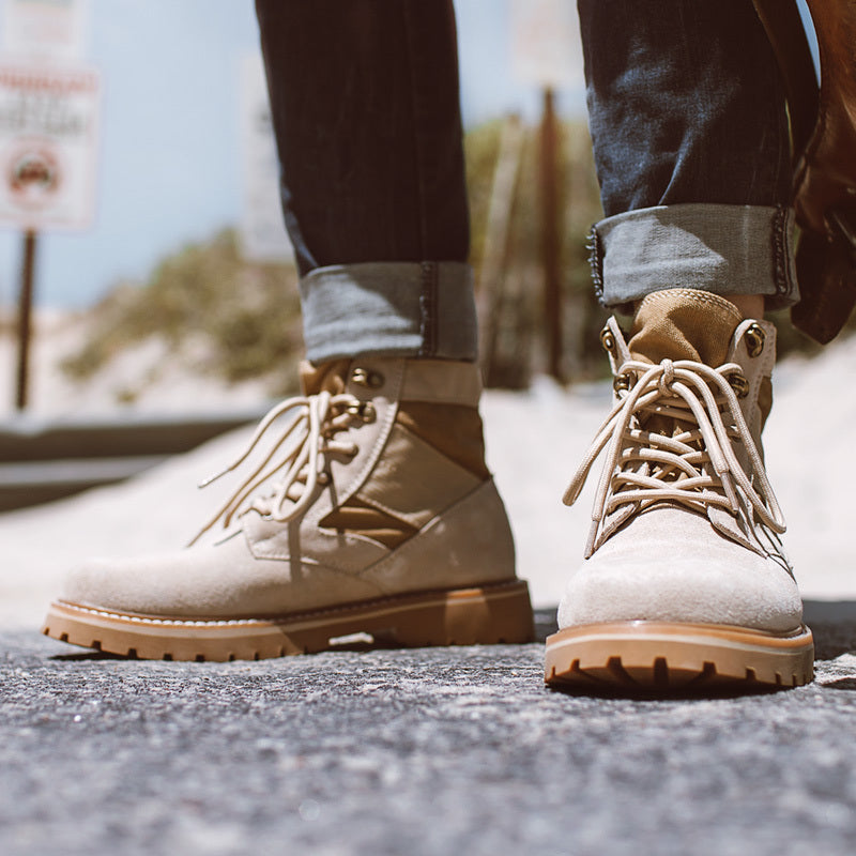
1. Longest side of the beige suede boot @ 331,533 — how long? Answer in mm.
Approximately 293 mm
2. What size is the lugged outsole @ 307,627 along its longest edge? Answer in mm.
Approximately 305 mm
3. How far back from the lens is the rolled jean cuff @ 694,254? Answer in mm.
Approximately 740 mm
